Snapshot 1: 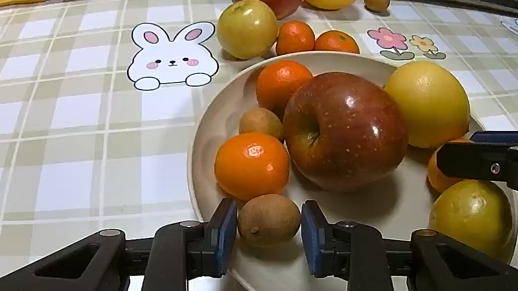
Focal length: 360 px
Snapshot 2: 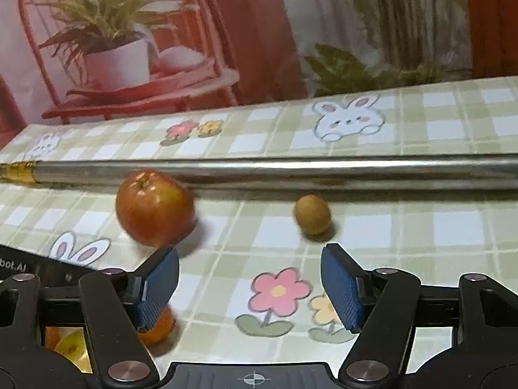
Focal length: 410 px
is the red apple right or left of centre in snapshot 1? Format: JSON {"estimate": "right"}
